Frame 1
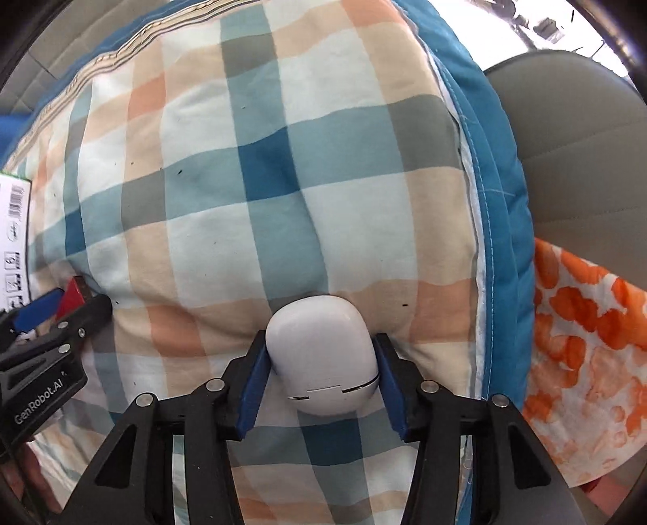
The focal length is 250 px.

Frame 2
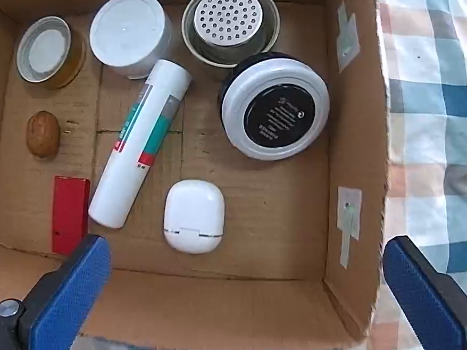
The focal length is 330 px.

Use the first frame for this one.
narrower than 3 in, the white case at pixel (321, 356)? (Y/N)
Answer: Y
